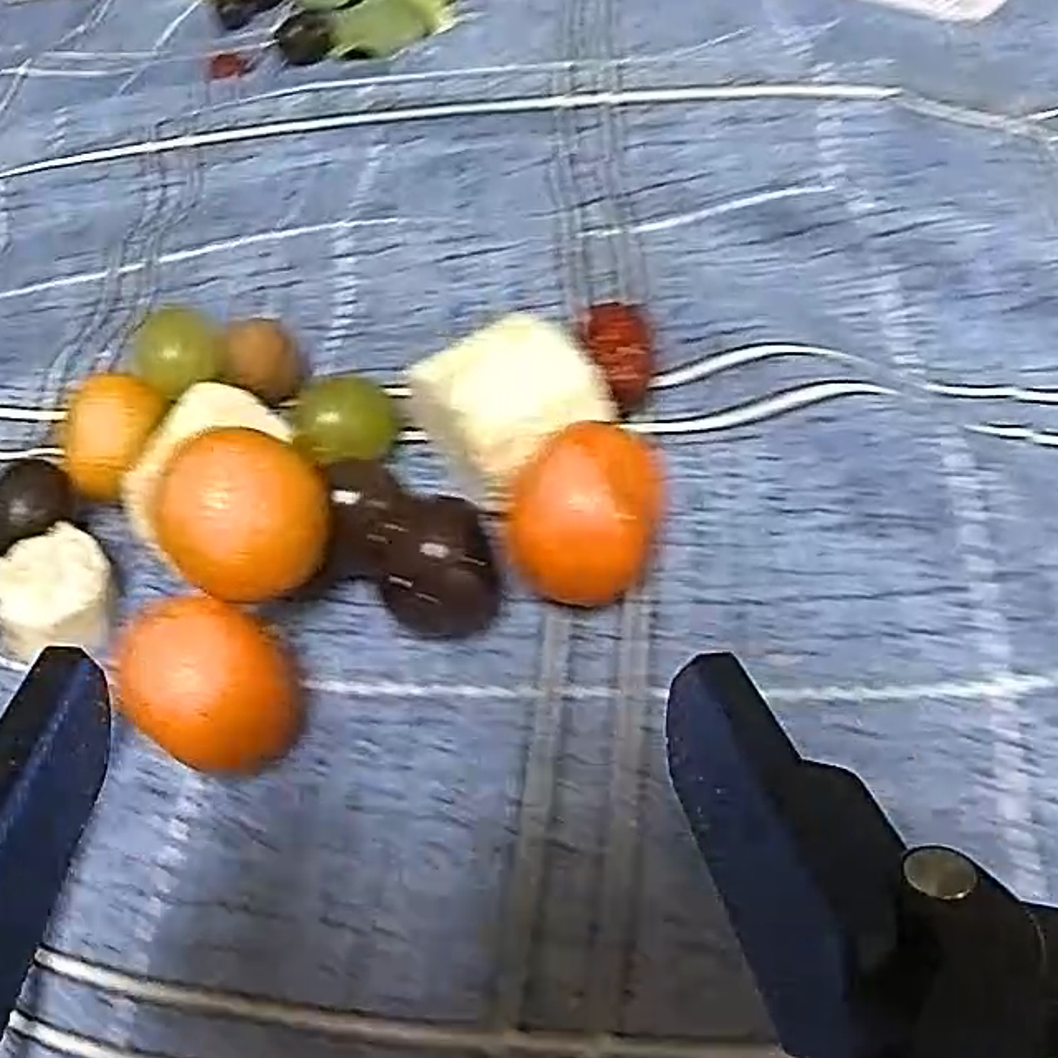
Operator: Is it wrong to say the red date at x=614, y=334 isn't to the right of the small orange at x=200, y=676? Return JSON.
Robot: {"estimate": "yes"}
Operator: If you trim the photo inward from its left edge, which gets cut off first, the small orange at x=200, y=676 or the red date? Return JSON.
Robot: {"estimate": "the small orange"}
